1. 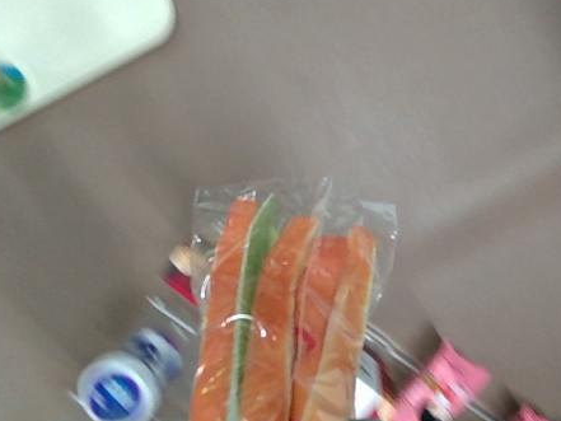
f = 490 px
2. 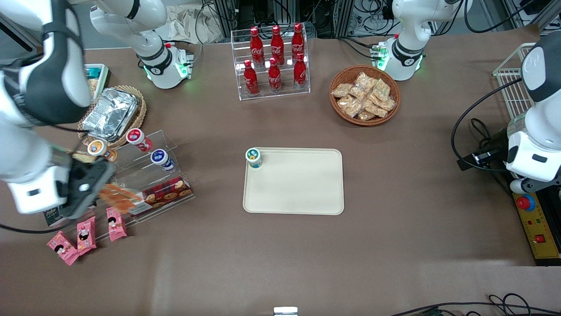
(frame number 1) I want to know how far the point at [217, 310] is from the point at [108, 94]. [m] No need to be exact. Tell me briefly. About 0.46 metres apart.
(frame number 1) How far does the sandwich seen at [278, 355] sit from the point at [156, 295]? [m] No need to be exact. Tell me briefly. Estimated: 0.45 metres.
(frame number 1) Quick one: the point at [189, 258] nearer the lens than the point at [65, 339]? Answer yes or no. Yes.
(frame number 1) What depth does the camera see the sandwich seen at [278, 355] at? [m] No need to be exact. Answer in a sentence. The depth is 0.12 metres.
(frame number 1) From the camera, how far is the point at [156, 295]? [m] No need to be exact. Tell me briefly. 0.55 metres or so.
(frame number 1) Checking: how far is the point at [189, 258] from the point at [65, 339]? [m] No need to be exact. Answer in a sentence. It's about 0.24 metres.
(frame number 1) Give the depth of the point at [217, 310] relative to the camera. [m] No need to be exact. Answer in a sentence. I'd estimate 0.14 metres.
